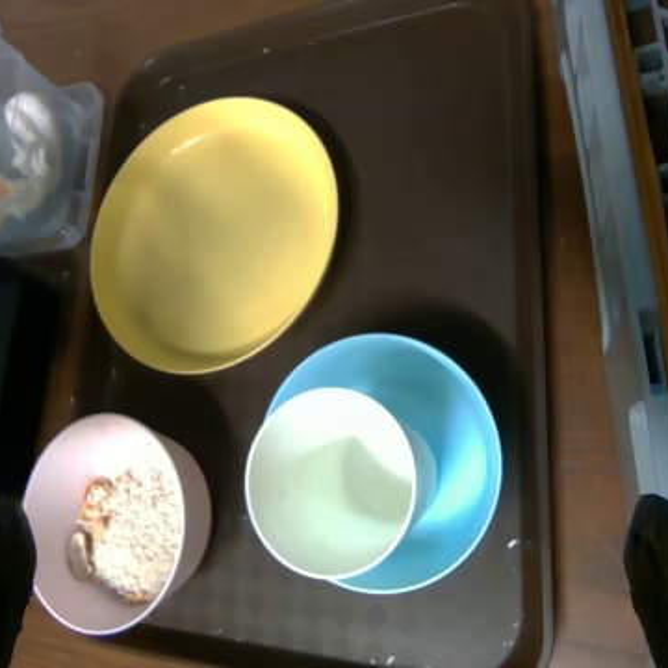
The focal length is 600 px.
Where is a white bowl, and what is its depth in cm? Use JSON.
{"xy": [106, 442], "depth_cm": 36.9}
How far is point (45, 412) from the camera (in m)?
0.433
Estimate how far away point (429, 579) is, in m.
0.259
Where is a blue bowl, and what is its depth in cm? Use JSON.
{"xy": [383, 364], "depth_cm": 31.3}
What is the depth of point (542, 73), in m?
0.333
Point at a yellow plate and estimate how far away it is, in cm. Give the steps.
Pixel: (214, 238)
Edges: (150, 363), (278, 106)
Apparent span = sqrt((278 - 150)^2 + (363 - 106)^2) = 287 px
Physical span: about 18.3 cm
Depth = focal length * physical span / apparent span = 600 * 18.3 / 287 = 38.3 cm
